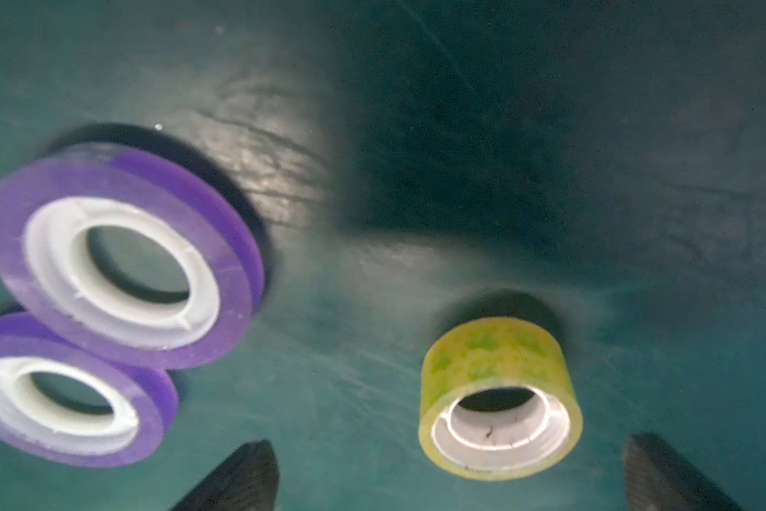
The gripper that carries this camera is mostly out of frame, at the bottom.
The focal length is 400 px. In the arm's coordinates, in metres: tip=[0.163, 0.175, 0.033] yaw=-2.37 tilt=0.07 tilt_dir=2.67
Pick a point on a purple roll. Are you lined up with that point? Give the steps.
Purple roll: pixel (160, 398)
Spot straight below the gripper: (442, 432)
Offset right in the picture ≈ -0.081 m
Offset up in the picture ≈ -0.001 m
Picture right, in the arm's axes = (cos(yaw), sin(yaw)) = (cos(-2.37), sin(-2.37)) = (-0.717, -0.697)
Picture up, in the arm's axes = (-sin(yaw), cos(yaw)) = (0.697, -0.717)
Move = offset right · picture right + offset up · picture up = -0.081 · (-0.717, -0.697) + (-0.001) · (0.697, -0.717) = (0.057, 0.057) m
New position = tip + move = (0.163, 0.175) + (0.057, 0.057) = (0.220, 0.232) m
Distance to move = √(0.057² + 0.057²) = 0.081 m
Lined up (within 0.02 m)? 0.081 ≥ 0.02, so no
